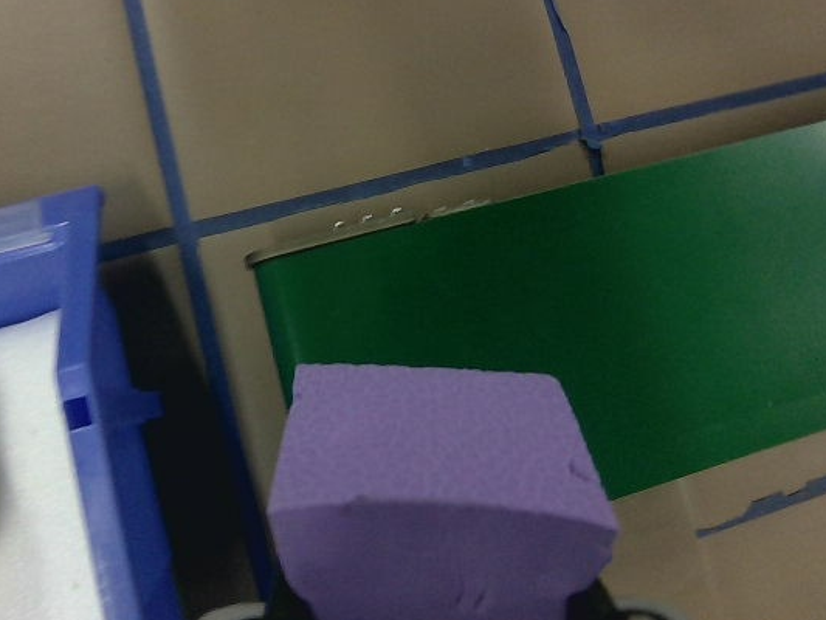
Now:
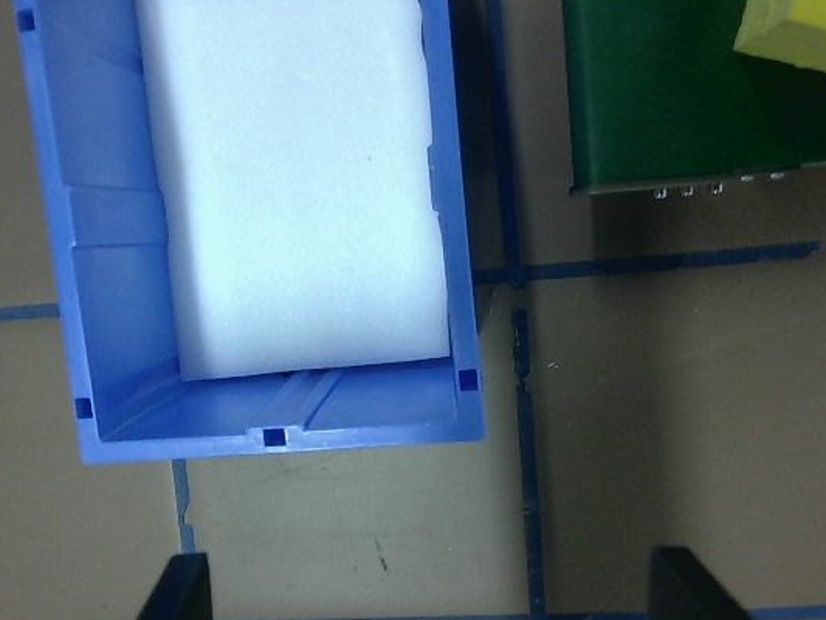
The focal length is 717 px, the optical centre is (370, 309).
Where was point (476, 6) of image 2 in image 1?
[193, 367]
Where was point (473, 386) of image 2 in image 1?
out of view
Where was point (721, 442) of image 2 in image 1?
out of view
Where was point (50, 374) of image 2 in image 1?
out of view
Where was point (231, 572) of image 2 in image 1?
out of view
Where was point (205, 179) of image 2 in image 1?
out of view
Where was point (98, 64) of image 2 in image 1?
out of view
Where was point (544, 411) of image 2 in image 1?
out of view
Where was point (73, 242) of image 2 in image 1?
out of view
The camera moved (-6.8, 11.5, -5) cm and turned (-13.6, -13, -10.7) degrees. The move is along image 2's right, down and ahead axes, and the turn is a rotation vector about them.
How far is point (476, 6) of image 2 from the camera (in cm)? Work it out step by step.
Match in image 1: (193, 367)
Lens distortion: small
Without the rotation = (193, 367) rotated by (13.6, 13, 10.7) degrees = (366, 178)
Parallax in y = 178 − 6 = 172 px
Pixels from centre = 178 − 309 = -131 px
Depth = (focal length × move down − pixels from centre × move ahead) ÷ parallax = (717 × 11.5 − (-131) × (-5)) ÷ 172 = (8245.5 − 655) ÷ 172 = 7590.5 ÷ 172 = 44.1 cm
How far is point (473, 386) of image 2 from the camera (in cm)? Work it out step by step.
Match in image 1: out of view, so can't triangulate
Estimated depth ≈ 33.0 cm
